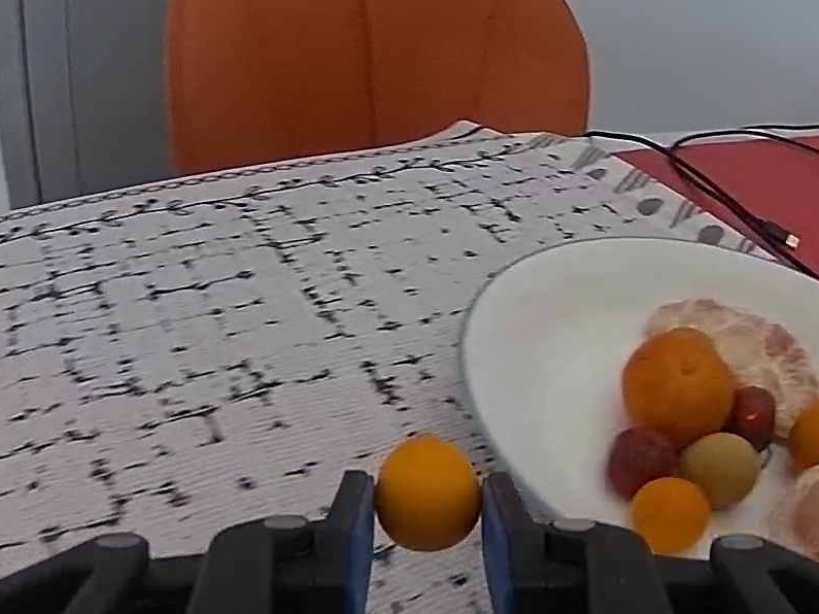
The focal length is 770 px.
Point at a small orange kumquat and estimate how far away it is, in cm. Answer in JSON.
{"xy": [425, 491], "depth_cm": 14.5}
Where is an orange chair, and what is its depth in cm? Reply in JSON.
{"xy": [375, 26], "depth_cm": 75.4}
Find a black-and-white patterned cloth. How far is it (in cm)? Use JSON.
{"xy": [29, 363], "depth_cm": 27.8}
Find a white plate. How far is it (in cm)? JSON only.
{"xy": [541, 330], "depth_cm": 29.5}
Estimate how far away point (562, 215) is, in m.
0.43
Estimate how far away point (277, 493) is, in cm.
24.1
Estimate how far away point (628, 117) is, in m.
1.15
